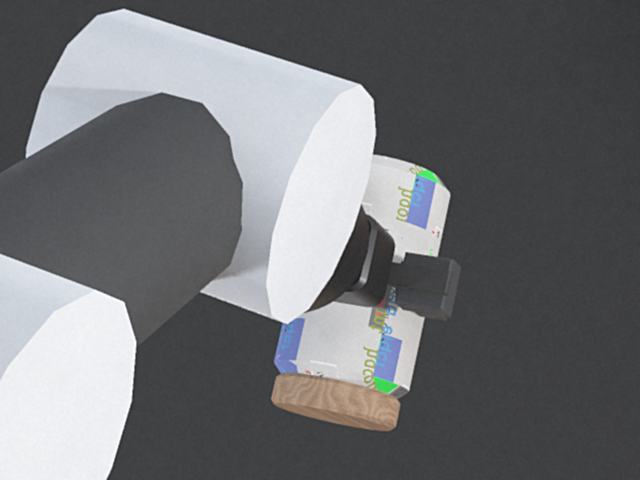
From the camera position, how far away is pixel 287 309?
0.64 m

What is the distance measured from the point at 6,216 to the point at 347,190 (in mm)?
190

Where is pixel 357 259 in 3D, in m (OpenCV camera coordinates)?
(0.016, 0.008, 0.741)

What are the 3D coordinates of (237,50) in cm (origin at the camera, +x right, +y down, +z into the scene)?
(-3.0, -7.0, 64.1)

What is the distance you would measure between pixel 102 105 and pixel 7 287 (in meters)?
0.19

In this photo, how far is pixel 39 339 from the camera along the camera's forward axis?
42.6 centimetres

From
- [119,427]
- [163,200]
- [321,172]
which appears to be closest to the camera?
[119,427]

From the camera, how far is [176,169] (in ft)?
1.86

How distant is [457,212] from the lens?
8.254 ft

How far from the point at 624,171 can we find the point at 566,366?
41.9cm

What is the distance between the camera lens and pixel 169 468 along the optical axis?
7.064 ft

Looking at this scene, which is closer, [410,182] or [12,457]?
[12,457]

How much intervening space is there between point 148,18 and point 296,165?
0.331 ft

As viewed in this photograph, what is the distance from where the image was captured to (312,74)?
24.87 inches

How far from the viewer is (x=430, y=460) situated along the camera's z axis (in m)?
2.17

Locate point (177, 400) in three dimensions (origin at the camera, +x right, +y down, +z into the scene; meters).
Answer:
(-0.183, 0.206, 2.235)

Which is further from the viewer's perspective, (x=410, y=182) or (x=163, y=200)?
(x=410, y=182)

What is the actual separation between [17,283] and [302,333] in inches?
15.54

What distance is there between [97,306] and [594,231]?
2.09m

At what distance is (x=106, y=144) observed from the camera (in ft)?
1.84

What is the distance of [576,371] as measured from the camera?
229.4 centimetres

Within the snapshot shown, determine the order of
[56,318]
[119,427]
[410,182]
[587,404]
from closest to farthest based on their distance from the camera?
1. [56,318]
2. [119,427]
3. [410,182]
4. [587,404]

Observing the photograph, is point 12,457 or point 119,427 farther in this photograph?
point 119,427
